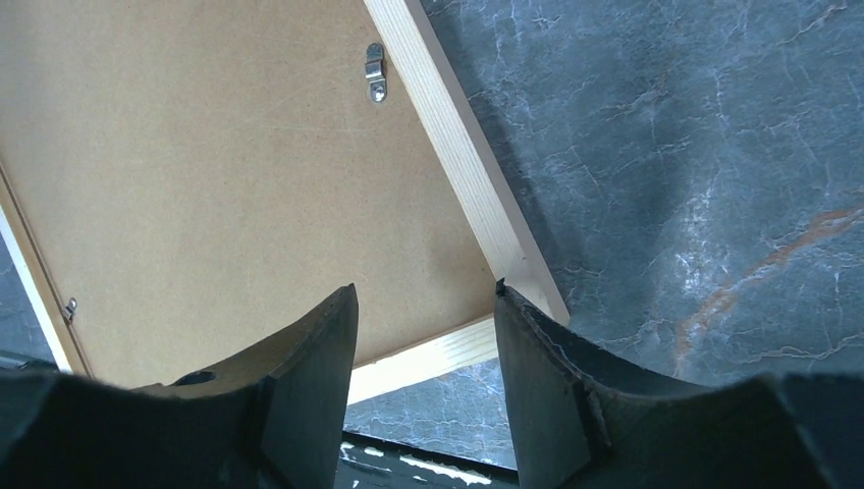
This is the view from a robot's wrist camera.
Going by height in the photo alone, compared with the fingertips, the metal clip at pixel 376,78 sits higher.
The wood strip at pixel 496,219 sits 0.040 m from the gripper's fingertips.
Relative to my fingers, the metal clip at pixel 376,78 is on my left.
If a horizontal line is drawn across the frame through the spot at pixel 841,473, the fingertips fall above it.
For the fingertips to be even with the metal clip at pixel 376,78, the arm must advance 0.093 m.
